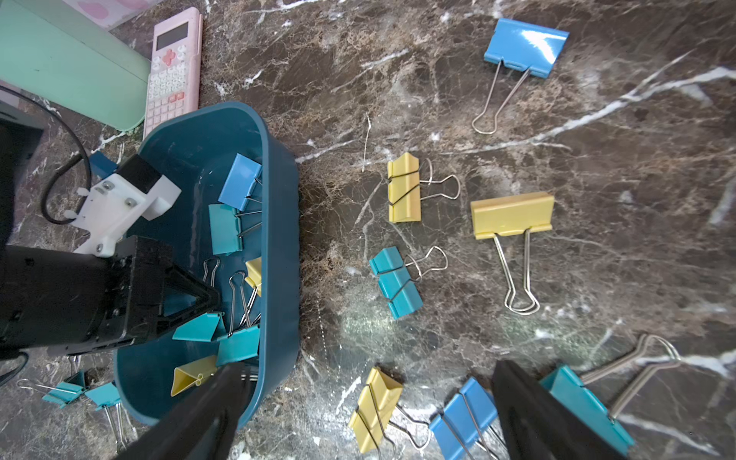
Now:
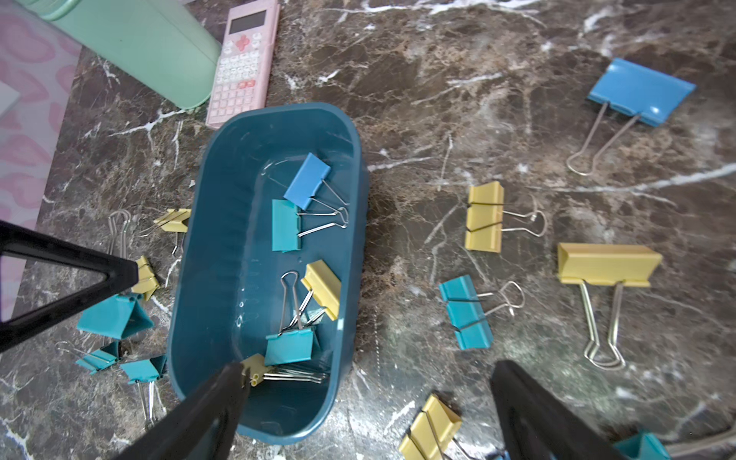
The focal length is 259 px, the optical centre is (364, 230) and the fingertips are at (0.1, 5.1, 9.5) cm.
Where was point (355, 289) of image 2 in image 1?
[292, 280]
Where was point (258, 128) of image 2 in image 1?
[181, 137]
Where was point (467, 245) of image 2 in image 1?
[391, 218]
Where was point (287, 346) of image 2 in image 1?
[236, 345]
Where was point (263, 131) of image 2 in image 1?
[188, 139]
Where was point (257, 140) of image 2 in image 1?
[185, 149]
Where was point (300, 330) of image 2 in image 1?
[249, 328]
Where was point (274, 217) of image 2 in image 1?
[212, 222]
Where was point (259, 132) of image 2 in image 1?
[184, 141]
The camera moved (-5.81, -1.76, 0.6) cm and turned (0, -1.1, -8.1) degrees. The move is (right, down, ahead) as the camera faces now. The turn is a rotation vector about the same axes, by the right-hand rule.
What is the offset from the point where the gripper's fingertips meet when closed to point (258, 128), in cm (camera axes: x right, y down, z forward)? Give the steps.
In image 1: (181, 137)
Lens distortion: small
Corrected for the turn = (181, 137) rotated by (0, 1.1, 8.1) degrees = (203, 114)
Parallax in x = 203 - 258 = -55 px
Pixels from centre = 203 - 364 = -161 px
Depth = (focal length * move right - pixels from centre * move ahead) / parallax = (259 * (-5.81) - (-161) * 0.6) / (-55) = (-1504.79 - (-96.6)) / (-55) = -1408.19 / (-55) = 25.6 cm
Right of the camera ~ -10.5 cm
Down from the camera ~ -9.4 cm
From the fingertips = (right, down, depth) - fingertips = (-10.5, -9.4, 25.6) - (0.1, 5.1, 9.5) = (-10.6, -14.5, 16.1) cm
Is that point where the fingertips would close? no
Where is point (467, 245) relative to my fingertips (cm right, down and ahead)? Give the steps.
In image 1: (391, 218)
Lens distortion: small
Corrected for the turn = (391, 218) rotated by (0, 1.1, 8.1) degrees = (397, 222)
Parallax in x = 397 - 467 = -70 px
Pixels from centre = 397 - 364 = 33 px
Depth = (focal length * move right - pixels from centre * move ahead) / parallax = (259 * (-5.81) - 33 * 0.6) / (-70) = (-1504.79 - 19.8) / (-70) = -1524.59 / (-70) = 21.8 cm
Right of the camera = (x - centre x) * depth / focal length = (467 - 364) * 21.8 / 259 = 8.7 cm
Down from the camera = (y - centre y) * depth / focal length = (245 - 230) * 21.8 / 259 = 1.3 cm
From the fingertips = (right, down, depth) - fingertips = (8.7, 1.3, 21.8) - (0.1, 5.1, 9.5) = (8.6, -3.8, 12.3) cm
Is that point where the fingertips would close? no
